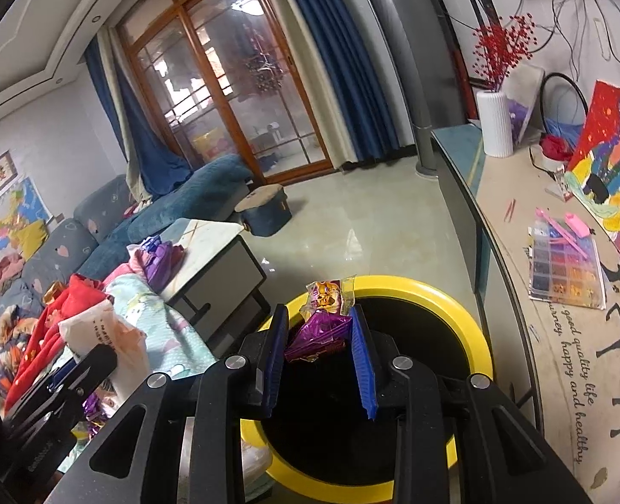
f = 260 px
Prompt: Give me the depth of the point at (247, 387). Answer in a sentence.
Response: The point at (247, 387) has a depth from the camera of 7.1 cm.

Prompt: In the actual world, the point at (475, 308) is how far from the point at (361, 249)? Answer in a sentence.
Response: As the crow flies, the point at (475, 308) to the point at (361, 249) is 62.4 cm.

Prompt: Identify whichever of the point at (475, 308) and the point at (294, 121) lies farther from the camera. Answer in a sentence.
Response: Of the point at (475, 308) and the point at (294, 121), the more remote from the camera is the point at (294, 121).

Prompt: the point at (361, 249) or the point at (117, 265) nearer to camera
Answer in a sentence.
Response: When the point at (361, 249) and the point at (117, 265) are compared by distance to the camera, the closer is the point at (361, 249).

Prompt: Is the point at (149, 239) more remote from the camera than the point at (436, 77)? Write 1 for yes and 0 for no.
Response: 0

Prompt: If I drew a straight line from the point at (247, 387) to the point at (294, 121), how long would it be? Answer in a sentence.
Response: Measured point to point, the point at (247, 387) and the point at (294, 121) are 238.2 cm apart.

